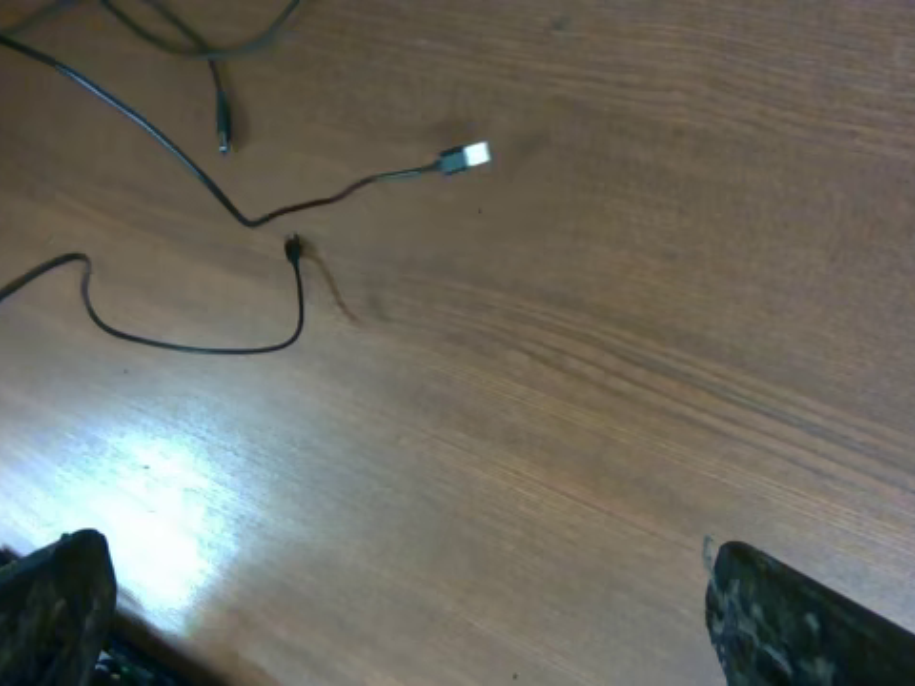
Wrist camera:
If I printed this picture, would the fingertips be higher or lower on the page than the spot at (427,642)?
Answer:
higher
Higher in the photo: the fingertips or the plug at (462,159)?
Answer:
the plug at (462,159)
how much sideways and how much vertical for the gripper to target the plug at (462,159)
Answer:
28 millimetres right, 11 millimetres up
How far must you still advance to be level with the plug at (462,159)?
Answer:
352 millimetres
